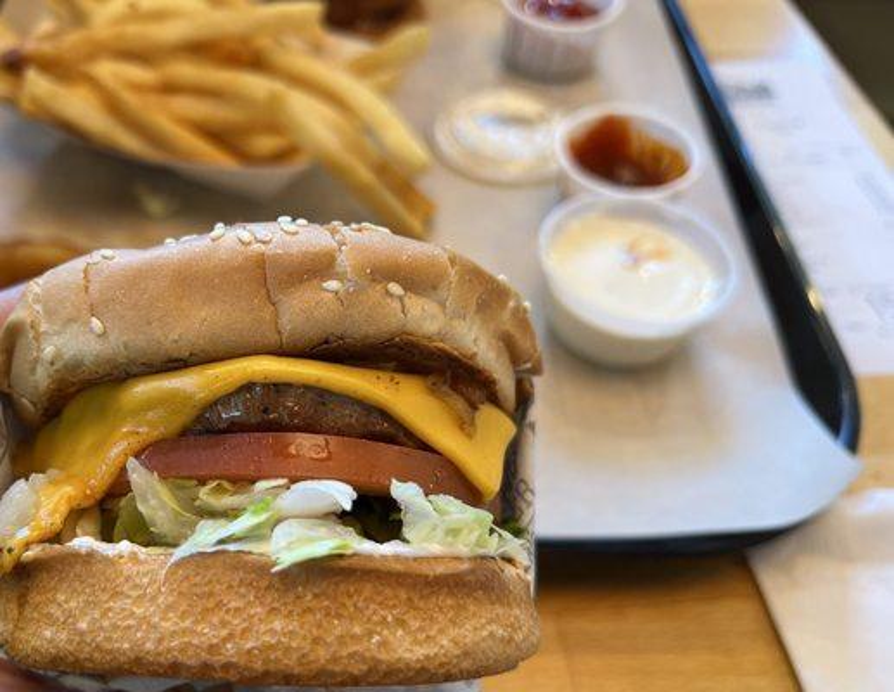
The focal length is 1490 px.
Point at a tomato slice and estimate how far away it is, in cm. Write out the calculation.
Pixel: (303, 461)
Opposite edges: (144, 454), (462, 474)
Span in the image = sqrt((462 - 144)**2 + (474 - 454)**2) = 319 px
Actual span ~ 6.1 cm
Depth = focal length * actual span / span in the image = 1490 * 6.1 / 319 = 28.5 cm
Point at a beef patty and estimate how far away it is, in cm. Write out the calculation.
Pixel: (301, 416)
Opposite edges: (208, 407), (427, 447)
Span in the image = sqrt((427 - 208)**2 + (447 - 407)**2) = 223 px
Actual span ~ 4.3 cm
Depth = focal length * actual span / span in the image = 1490 * 4.3 / 223 = 28.7 cm
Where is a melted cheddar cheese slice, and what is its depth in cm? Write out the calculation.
Pixel: (192, 391)
Opposite edges: (19, 454), (507, 416)
Span in the image = sqrt((507 - 19)**2 + (454 - 416)**2) = 489 px
Actual span ~ 9.3 cm
Depth = focal length * actual span / span in the image = 1490 * 9.3 / 489 = 28.3 cm
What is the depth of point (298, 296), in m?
0.286
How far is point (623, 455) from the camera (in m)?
0.426
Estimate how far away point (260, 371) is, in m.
0.280
